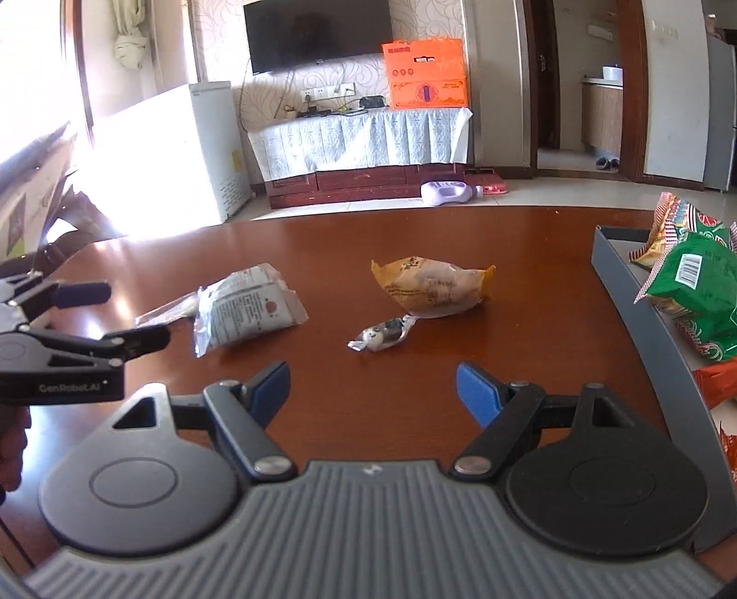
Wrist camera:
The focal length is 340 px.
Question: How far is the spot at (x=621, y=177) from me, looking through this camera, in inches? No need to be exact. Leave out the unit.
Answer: 84

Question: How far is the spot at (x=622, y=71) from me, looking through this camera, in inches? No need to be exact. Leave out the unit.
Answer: 69

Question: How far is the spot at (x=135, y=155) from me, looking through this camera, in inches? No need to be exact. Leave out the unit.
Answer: 63

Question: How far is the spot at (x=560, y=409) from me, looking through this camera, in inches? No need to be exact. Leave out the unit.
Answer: 3

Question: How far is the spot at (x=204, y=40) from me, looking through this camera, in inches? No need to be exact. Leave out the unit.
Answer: 68

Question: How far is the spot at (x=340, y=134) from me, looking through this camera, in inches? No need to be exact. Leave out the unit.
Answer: 68

